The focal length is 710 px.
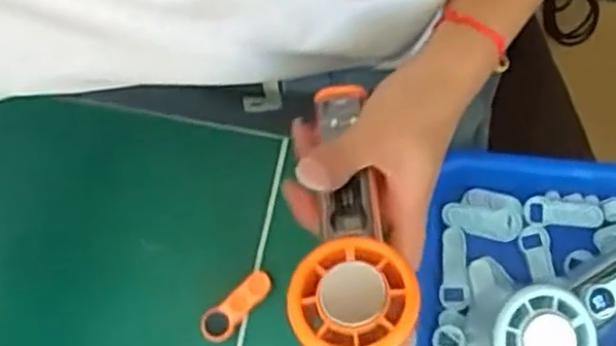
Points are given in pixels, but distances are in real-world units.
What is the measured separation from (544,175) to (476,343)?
0.375ft

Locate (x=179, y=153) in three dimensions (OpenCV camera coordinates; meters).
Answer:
(-0.090, -0.015, 0.512)

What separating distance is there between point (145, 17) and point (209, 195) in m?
0.229

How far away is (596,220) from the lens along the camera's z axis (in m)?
0.448

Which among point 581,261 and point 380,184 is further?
point 581,261

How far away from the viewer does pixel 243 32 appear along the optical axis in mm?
339

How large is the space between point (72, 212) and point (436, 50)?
0.281 meters

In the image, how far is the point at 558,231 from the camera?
17.74 inches

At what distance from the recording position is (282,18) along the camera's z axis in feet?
1.125

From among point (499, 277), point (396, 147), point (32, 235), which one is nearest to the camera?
point (396, 147)

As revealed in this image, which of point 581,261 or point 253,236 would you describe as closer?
point 581,261

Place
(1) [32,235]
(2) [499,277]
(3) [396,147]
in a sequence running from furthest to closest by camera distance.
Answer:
1. (1) [32,235]
2. (2) [499,277]
3. (3) [396,147]

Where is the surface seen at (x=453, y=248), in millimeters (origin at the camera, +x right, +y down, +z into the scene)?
(93, 48, 448)

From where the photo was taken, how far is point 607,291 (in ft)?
1.272

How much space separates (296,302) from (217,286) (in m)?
0.187

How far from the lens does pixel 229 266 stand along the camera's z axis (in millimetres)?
504

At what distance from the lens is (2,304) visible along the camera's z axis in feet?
1.608

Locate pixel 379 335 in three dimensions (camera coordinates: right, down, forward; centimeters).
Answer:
(3.1, 7.0, 31.0)

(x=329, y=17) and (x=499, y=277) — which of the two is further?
(x=499, y=277)

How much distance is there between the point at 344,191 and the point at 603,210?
0.192 meters

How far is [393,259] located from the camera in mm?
325

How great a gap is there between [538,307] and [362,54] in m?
0.177

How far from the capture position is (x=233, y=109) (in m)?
0.579
